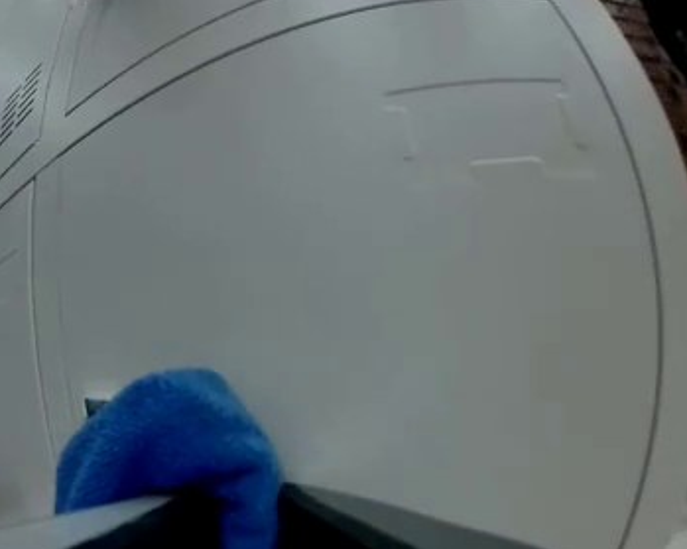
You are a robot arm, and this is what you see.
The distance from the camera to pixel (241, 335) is 101 millimeters.
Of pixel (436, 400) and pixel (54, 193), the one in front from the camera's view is pixel (436, 400).
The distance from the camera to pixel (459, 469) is 89 millimeters.
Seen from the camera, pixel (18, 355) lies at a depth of 115 millimeters.
